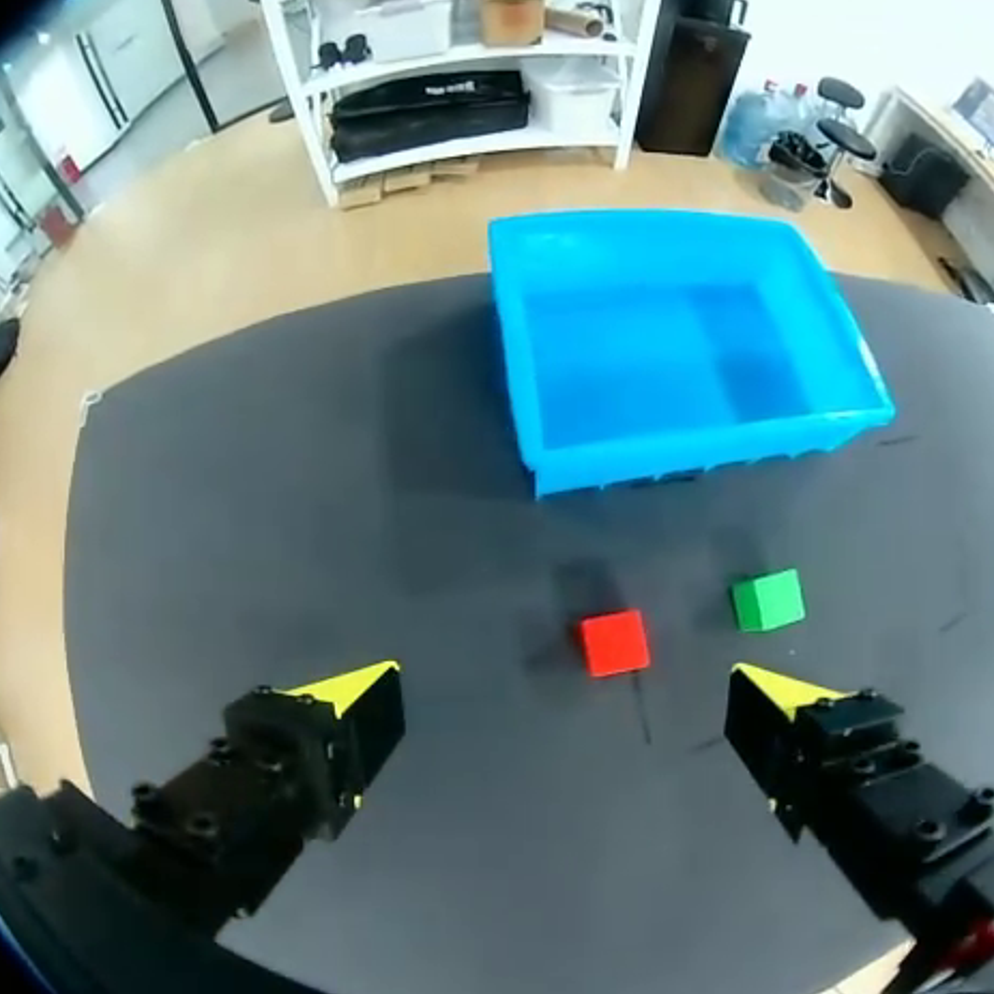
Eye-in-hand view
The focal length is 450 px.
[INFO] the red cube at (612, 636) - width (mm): 30
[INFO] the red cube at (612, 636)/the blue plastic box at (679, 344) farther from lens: blue plastic box
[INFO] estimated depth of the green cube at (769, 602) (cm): 22.6
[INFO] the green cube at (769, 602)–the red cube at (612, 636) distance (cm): 9.0
